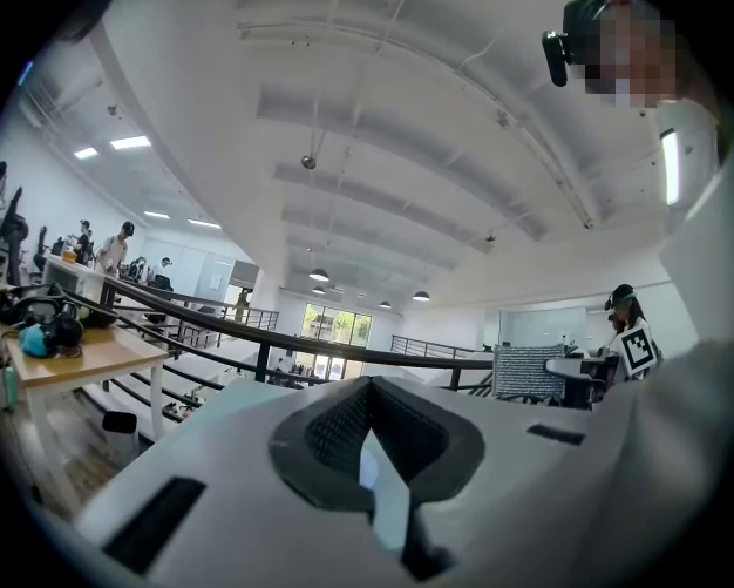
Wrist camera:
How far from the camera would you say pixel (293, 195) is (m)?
Around 3.82 m.
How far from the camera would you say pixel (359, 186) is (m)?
Around 3.41 m.
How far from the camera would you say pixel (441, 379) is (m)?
Around 3.38 m.
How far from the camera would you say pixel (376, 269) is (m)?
Around 6.79 m.
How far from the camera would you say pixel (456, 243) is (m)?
Around 4.57 m.
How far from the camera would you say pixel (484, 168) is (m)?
Around 2.27 m.
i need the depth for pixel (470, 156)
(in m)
Around 2.15 m.
